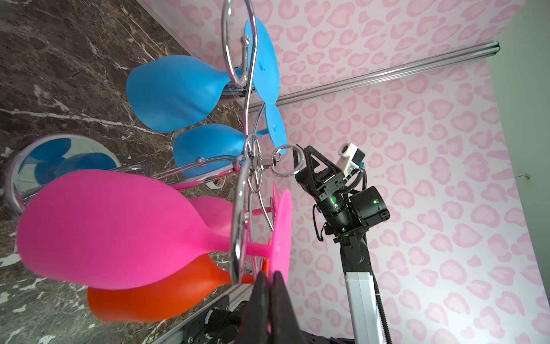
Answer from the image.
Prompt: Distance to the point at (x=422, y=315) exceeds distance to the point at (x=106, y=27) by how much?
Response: 0.267 m

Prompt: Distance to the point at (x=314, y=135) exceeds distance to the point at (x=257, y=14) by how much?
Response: 0.333 m

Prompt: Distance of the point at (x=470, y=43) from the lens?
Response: 0.665 m

